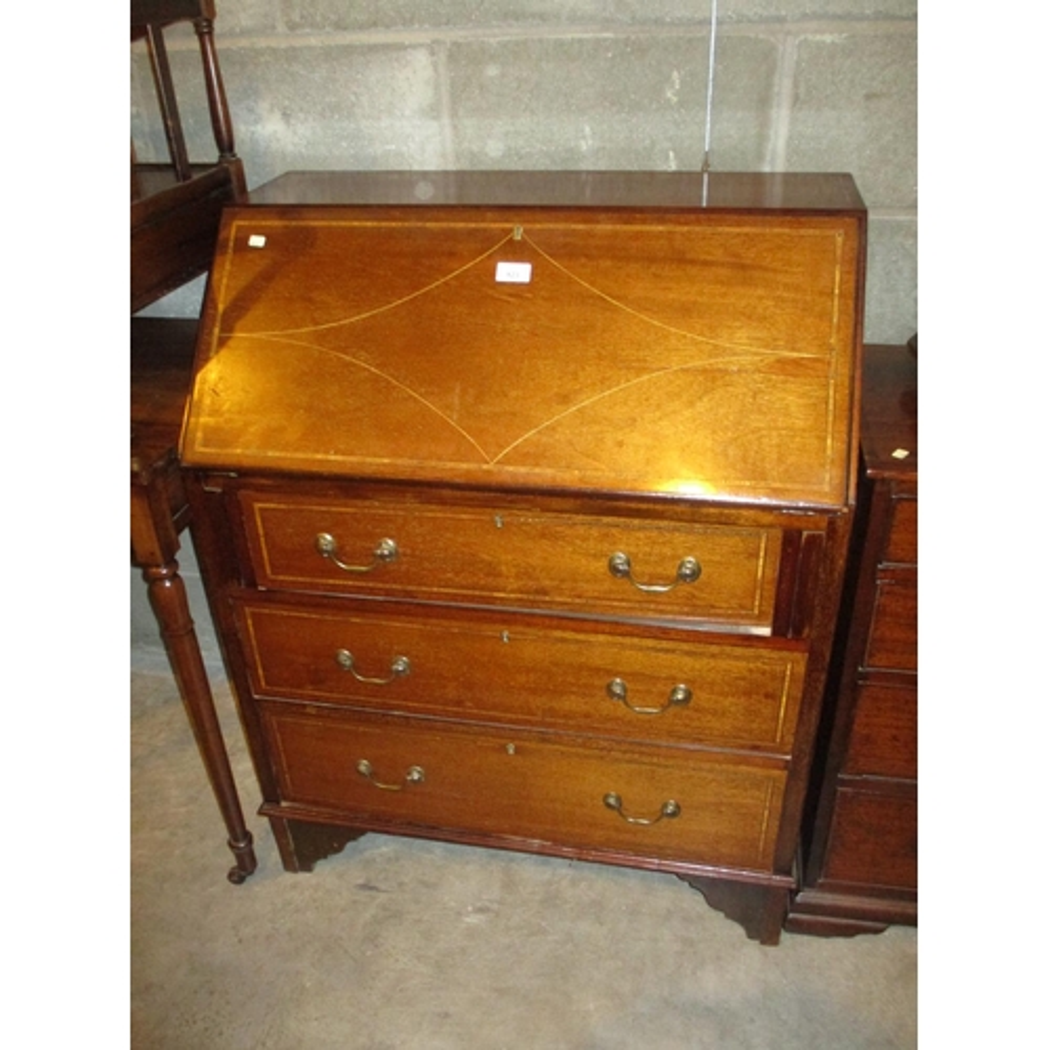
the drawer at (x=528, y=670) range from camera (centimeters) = 169.0
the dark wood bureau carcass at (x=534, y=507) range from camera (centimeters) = 156.2
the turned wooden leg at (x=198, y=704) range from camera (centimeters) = 183.5
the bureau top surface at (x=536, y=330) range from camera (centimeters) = 159.5
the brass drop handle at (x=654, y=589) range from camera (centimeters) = 157.9
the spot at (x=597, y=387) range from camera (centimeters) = 156.1
